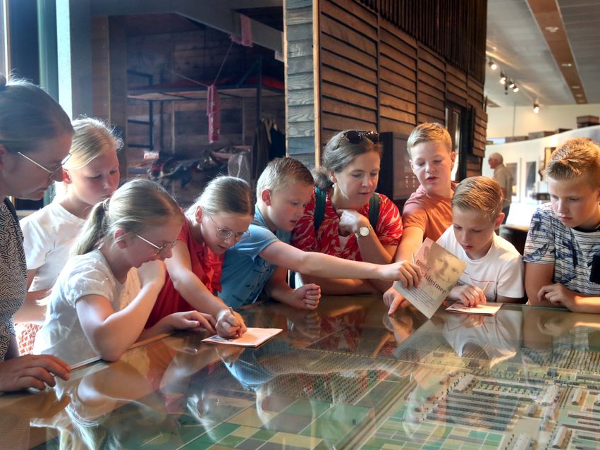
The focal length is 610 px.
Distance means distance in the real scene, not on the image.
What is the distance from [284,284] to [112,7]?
3141 mm

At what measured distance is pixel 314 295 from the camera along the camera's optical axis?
2213 millimetres

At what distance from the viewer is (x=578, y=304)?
2107 millimetres

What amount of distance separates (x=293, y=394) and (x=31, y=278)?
136 cm

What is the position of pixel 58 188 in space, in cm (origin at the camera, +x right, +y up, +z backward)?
(-97, 15, -247)

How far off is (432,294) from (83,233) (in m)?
1.14

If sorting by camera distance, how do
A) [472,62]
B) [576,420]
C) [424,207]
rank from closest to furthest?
[576,420] → [424,207] → [472,62]

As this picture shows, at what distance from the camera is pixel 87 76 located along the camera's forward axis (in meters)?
3.94

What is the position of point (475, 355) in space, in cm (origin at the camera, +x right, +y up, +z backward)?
(44, -33, -155)

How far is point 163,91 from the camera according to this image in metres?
7.46

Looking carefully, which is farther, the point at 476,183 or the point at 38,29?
the point at 38,29

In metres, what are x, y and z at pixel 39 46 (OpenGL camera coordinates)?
(-1.47, 1.01, -3.47)

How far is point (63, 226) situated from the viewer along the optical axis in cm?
228

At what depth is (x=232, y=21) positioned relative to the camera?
6.45 m

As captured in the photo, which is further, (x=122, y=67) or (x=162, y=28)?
(x=162, y=28)

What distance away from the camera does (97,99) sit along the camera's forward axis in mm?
4177

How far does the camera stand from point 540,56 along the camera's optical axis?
42.4ft

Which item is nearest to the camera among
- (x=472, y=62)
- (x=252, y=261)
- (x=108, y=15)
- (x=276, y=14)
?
(x=252, y=261)

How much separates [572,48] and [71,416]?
12.8 m

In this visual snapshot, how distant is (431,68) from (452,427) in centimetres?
699

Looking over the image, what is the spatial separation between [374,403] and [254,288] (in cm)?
122

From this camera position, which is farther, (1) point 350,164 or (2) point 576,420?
(1) point 350,164

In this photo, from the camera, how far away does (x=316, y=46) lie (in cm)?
407
